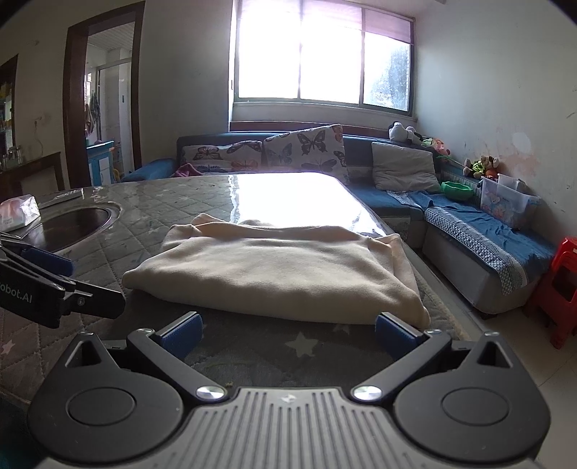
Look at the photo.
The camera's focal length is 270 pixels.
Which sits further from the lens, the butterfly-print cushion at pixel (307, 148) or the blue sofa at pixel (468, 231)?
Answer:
butterfly-print cushion
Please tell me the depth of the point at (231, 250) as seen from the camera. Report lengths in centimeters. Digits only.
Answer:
28.3
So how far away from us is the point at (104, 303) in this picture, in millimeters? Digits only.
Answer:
148
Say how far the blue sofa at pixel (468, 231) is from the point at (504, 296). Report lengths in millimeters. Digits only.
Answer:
421
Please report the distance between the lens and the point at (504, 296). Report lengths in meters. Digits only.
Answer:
1.004
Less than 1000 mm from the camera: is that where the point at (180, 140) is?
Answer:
Nope.
